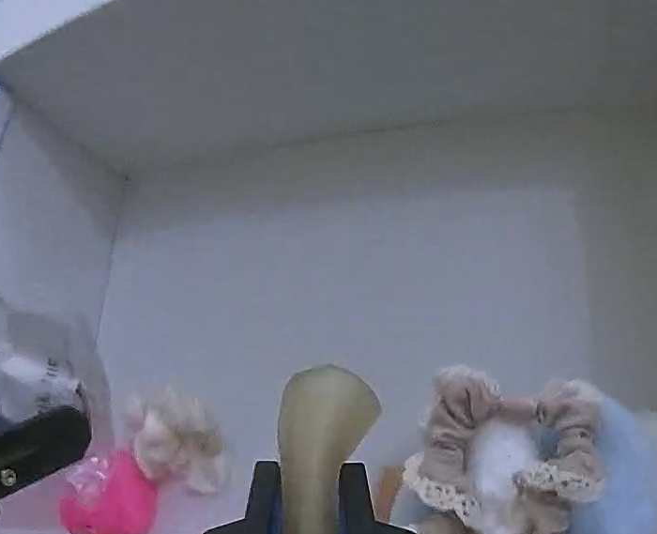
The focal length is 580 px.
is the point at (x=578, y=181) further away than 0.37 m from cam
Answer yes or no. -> No
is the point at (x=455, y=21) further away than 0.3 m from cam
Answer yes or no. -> No
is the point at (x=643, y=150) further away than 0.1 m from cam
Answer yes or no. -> Yes
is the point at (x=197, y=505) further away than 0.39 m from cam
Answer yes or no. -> No
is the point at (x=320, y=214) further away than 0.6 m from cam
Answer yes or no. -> No
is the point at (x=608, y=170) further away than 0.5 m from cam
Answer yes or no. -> No
